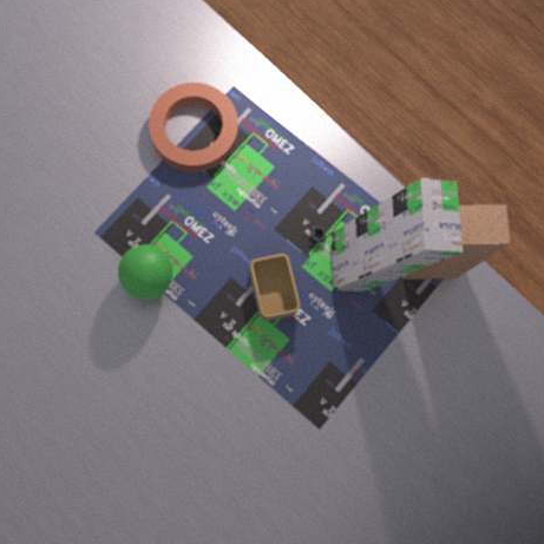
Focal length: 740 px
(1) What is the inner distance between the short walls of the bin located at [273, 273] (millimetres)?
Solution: Approx. 68 mm
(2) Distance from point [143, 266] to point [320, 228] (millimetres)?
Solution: Approx. 232 mm
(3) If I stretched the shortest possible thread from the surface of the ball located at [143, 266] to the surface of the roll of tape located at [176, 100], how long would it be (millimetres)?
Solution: Approx. 116 mm
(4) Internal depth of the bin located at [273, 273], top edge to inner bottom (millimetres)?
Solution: Approx. 30 mm
